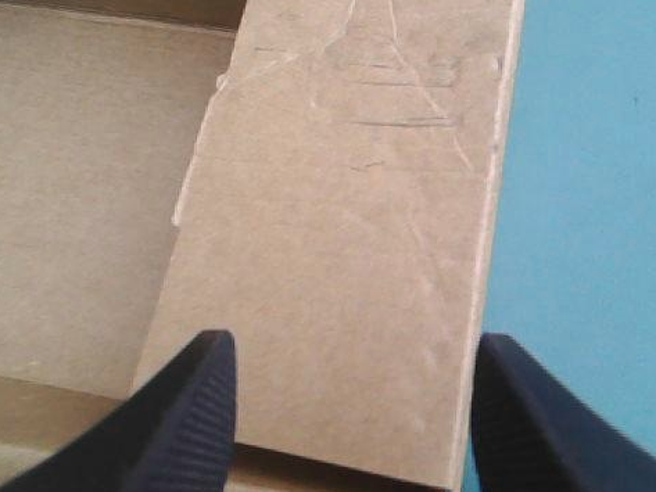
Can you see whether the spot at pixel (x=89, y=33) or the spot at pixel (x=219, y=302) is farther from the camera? The spot at pixel (x=89, y=33)
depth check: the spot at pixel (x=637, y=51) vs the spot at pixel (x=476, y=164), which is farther The spot at pixel (x=637, y=51)
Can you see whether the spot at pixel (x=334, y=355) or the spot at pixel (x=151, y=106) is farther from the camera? The spot at pixel (x=151, y=106)
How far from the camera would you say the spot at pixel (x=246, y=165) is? 206 mm
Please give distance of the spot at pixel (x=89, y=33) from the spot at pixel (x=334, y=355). 241 mm
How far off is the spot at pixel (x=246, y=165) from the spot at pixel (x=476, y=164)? 68 mm
